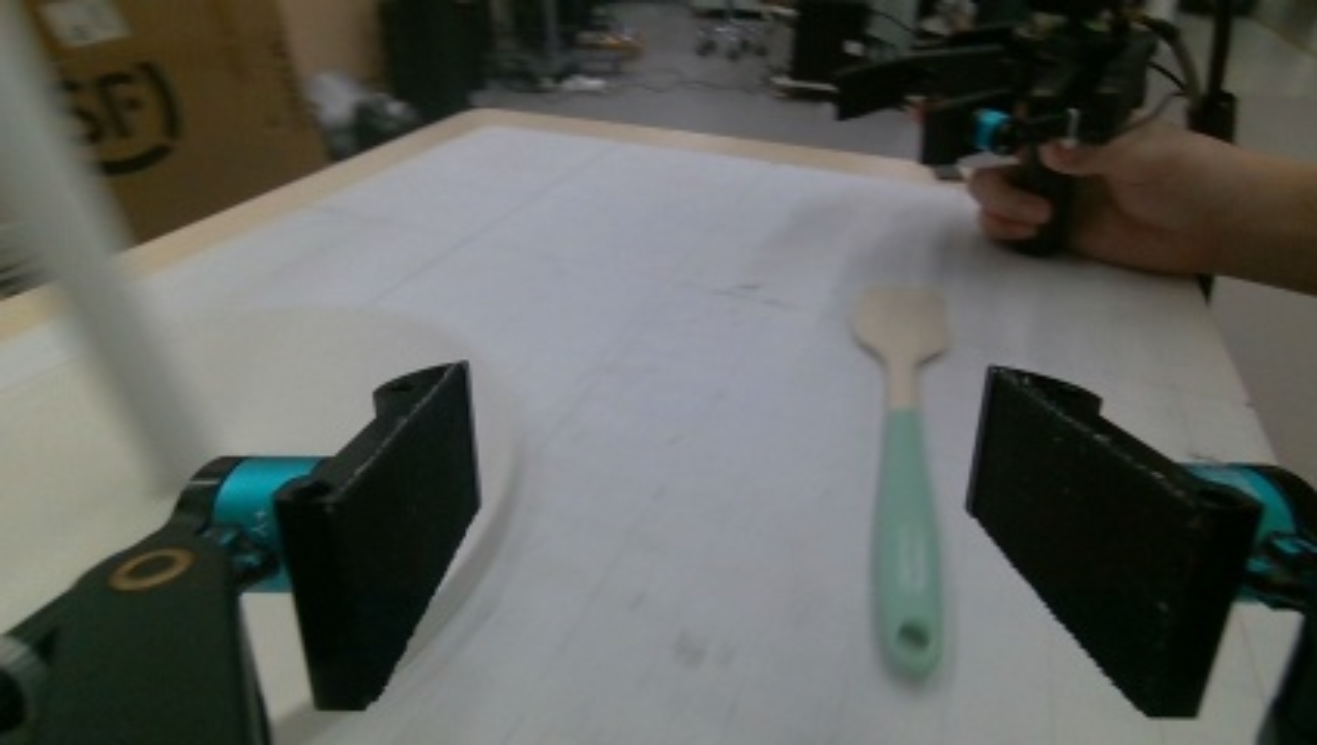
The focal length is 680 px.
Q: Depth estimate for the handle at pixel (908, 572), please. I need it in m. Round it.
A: 0.19 metres.
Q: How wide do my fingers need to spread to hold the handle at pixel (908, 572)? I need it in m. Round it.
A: 0.02 metres.
